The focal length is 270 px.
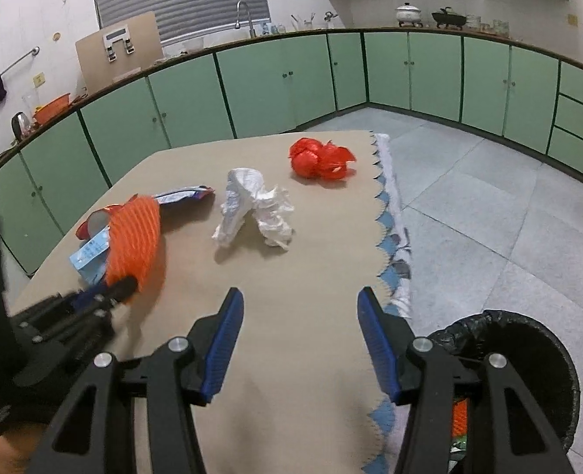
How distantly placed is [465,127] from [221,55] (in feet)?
5.756

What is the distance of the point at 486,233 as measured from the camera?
0.843 m

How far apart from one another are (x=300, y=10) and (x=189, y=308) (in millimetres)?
2698

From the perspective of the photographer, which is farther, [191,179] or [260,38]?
[260,38]

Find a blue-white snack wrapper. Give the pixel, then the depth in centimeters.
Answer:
[183, 195], 32.7 centimeters

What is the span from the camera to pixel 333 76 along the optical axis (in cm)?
183.4

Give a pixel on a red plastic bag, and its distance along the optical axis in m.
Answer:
[320, 157], 0.325 m

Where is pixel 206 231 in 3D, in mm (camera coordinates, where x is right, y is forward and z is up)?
(-99, 300, 6)

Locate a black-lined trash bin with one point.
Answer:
(518, 362)

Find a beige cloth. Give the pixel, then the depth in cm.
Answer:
[300, 275], 22.7 cm

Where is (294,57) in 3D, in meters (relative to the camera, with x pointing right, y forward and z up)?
(0.012, 1.565, 1.255)

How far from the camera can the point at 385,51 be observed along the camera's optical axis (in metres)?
1.699

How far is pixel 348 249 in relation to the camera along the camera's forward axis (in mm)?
237

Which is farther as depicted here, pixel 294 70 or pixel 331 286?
pixel 294 70

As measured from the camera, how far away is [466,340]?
1.067ft

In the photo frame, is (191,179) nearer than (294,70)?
Yes

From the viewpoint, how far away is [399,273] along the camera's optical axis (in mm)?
204

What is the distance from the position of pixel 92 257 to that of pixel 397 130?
1916 millimetres

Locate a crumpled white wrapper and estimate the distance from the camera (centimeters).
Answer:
[257, 209], 24.7 centimeters

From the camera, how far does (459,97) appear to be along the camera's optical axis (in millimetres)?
1449

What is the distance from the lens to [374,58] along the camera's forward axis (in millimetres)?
1823

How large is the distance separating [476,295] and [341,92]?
74.97 inches
